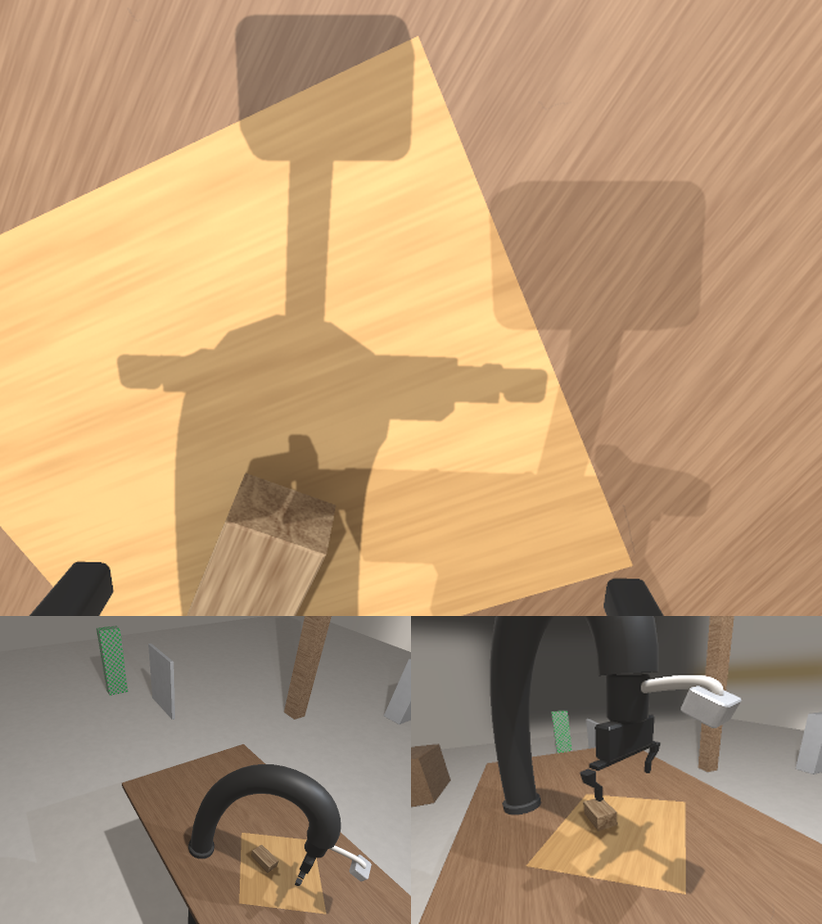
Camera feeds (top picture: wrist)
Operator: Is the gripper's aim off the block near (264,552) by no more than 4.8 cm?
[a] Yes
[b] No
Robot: [b] No
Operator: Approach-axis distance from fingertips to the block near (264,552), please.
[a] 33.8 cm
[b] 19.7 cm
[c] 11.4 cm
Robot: [c] 11.4 cm
